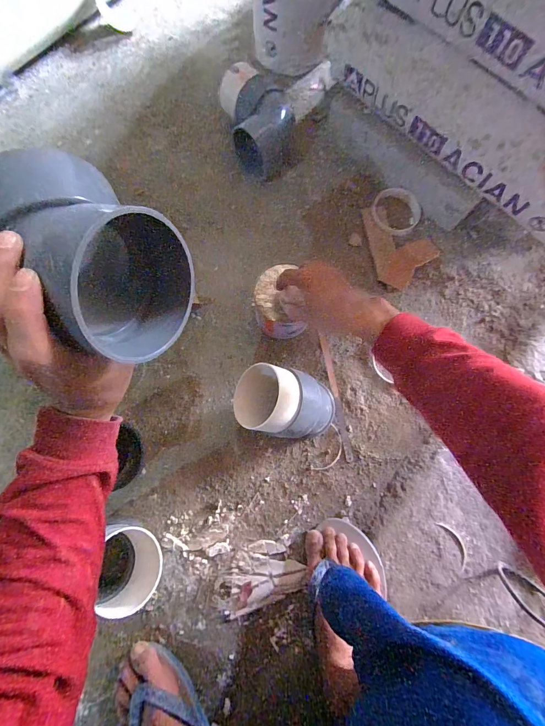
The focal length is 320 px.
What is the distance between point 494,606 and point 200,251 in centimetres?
74.7

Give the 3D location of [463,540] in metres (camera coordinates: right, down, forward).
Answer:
(0.285, 0.265, 0.481)

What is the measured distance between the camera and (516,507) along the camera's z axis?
9.33 inches

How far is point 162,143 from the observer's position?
26.80 inches

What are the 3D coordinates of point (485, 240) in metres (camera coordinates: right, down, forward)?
(0.408, -0.235, 0.617)

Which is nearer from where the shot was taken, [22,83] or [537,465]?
[537,465]

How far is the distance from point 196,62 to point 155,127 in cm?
21.2

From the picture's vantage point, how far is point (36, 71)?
0.723m

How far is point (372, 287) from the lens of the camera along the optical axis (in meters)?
0.606

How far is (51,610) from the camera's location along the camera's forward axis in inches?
9.83

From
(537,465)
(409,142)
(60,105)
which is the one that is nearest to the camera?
(537,465)

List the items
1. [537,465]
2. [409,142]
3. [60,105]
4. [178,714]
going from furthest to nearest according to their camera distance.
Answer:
[60,105] > [409,142] > [178,714] > [537,465]

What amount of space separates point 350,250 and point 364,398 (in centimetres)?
28.7

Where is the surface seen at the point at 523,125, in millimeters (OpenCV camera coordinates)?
(361, -342, 462)

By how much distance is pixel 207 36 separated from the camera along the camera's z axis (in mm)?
766

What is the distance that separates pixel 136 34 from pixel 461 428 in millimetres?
1070

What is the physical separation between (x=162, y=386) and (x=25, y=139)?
59.9 centimetres

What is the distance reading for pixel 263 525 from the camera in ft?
1.700

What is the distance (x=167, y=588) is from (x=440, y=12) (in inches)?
36.69

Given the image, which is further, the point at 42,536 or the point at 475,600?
the point at 475,600

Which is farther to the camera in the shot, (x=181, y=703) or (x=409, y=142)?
(x=409, y=142)

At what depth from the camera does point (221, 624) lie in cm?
48.9

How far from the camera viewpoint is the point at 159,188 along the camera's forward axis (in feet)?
2.091
